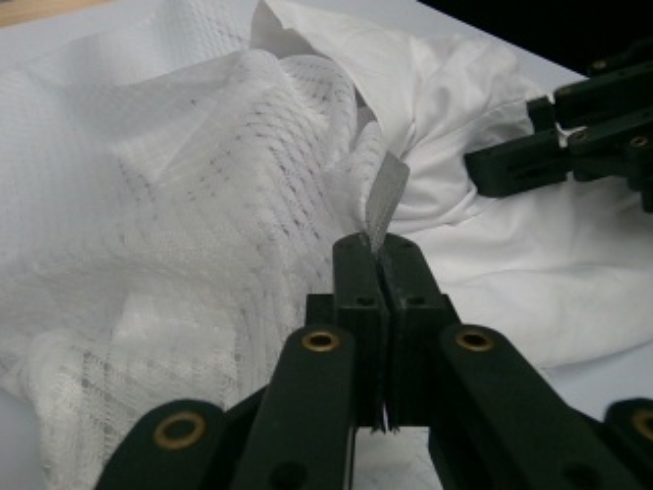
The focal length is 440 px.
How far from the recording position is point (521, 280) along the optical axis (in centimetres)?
18.9

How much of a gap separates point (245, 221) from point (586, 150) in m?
0.135

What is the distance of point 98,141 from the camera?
0.760ft

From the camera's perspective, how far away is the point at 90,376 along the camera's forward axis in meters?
0.130

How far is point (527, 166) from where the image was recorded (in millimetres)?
193

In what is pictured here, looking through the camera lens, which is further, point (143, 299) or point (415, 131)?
point (415, 131)

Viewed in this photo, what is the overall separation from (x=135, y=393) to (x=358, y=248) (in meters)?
0.085

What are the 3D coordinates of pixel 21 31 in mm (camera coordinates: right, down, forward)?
(-208, -146, 300)

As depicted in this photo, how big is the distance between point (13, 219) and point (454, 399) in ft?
0.695

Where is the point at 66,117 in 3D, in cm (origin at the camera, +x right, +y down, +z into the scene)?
(-14.5, -7.1, 24.6)

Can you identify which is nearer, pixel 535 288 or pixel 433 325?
pixel 433 325

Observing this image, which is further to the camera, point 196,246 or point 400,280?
point 196,246

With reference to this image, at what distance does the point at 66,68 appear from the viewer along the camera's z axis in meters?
0.277

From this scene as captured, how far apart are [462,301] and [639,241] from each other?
100 mm

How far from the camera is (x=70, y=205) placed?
0.204 metres

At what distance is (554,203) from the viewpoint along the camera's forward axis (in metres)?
0.212

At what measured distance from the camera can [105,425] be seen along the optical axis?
12.3cm
